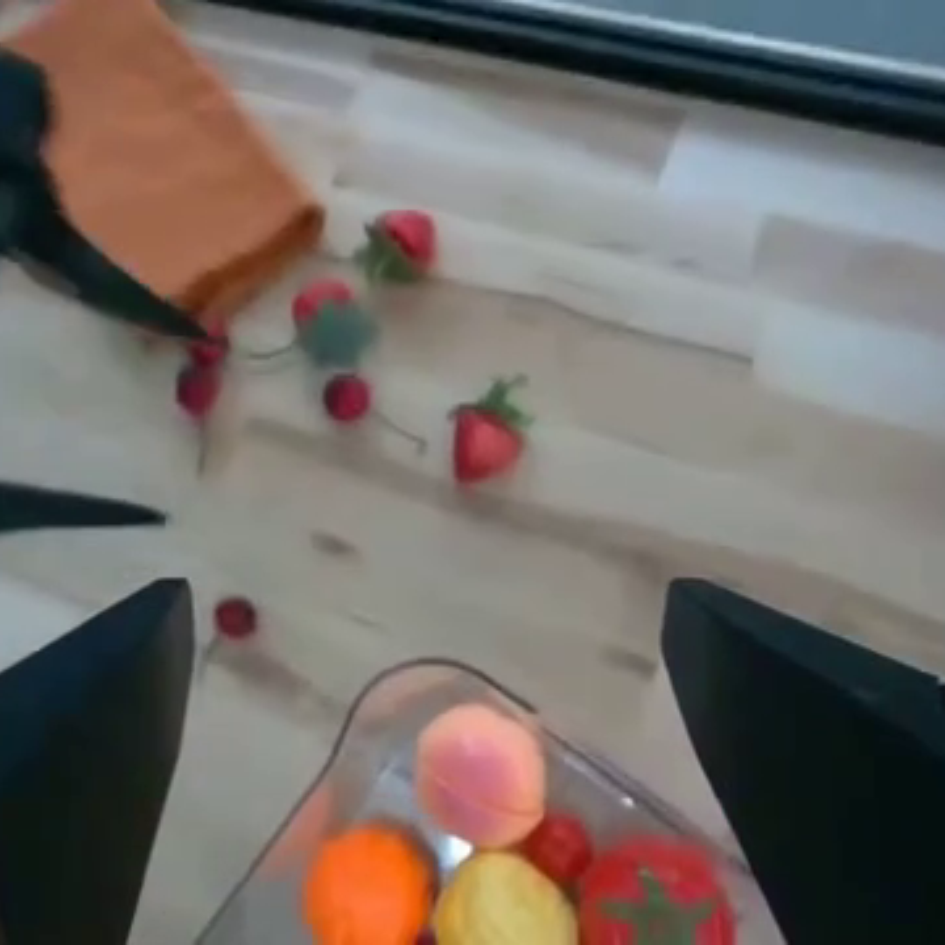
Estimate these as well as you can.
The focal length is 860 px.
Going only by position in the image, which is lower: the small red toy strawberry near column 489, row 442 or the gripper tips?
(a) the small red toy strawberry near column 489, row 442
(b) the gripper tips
(b) the gripper tips
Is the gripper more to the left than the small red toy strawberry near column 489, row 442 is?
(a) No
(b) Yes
(b) Yes
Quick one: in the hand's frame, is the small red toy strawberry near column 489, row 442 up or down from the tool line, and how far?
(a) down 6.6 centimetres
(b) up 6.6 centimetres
(a) down 6.6 centimetres
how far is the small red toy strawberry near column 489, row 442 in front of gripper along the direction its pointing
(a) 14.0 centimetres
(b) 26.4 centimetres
(b) 26.4 centimetres
